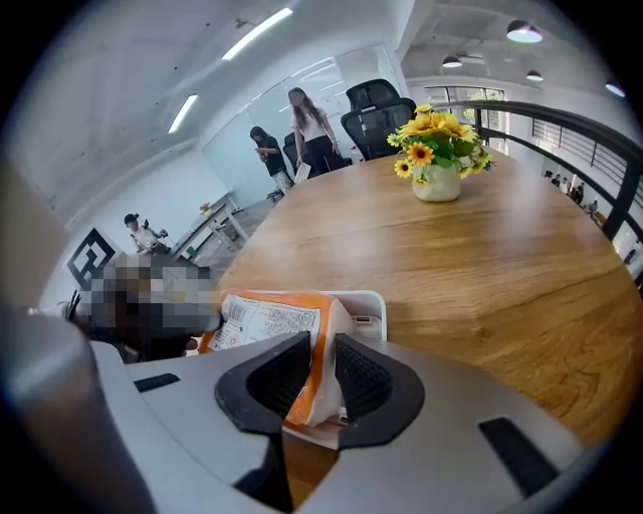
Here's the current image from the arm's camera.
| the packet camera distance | 0.124 m. |
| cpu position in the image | Not found. |
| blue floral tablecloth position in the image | Not in view. |
